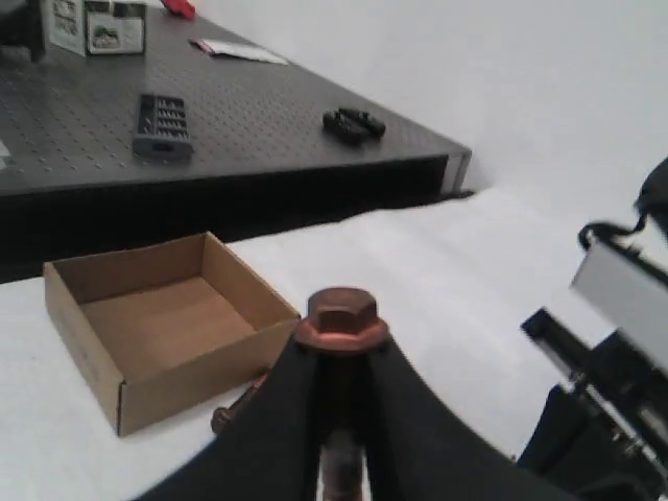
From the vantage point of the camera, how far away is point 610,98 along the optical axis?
75.3 cm

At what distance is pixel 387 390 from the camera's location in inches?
3.46

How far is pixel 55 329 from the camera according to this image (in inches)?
16.75

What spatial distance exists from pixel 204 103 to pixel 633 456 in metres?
0.767

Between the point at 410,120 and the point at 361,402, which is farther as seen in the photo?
the point at 410,120

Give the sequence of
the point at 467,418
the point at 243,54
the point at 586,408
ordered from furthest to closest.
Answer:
the point at 243,54 → the point at 467,418 → the point at 586,408

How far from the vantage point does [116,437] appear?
35.0cm

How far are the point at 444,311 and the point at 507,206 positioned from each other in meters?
0.390

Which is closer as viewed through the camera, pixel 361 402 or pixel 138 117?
pixel 361 402

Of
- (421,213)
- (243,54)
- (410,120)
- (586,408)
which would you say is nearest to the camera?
(586,408)

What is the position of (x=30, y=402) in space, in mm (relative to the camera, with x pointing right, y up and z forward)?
(-210, -121, 360)

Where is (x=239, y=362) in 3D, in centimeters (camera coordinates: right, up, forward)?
(-7.3, -10.3, 39.6)

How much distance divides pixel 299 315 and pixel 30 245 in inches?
11.61

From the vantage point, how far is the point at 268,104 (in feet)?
3.036

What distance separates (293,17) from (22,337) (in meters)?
1.060

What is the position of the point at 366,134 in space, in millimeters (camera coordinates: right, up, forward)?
(52, 153, 834)

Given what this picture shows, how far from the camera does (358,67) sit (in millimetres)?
1137

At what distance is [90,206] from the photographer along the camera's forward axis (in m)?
0.539

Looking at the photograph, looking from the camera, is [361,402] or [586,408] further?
[586,408]

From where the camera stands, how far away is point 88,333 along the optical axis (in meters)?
0.360

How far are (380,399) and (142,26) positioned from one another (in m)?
1.083

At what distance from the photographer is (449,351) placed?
0.510 meters

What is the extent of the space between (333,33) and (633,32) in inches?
25.21
